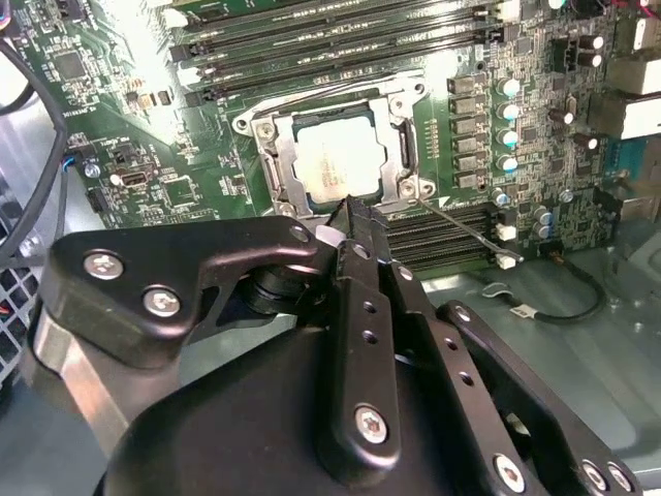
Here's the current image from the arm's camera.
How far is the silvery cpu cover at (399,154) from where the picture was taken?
22.1 cm
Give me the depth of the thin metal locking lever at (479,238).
24.7 cm
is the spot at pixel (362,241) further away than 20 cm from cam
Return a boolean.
False
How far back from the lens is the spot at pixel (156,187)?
23.2 cm
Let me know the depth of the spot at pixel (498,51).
20.4 cm
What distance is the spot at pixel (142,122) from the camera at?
21.4 cm
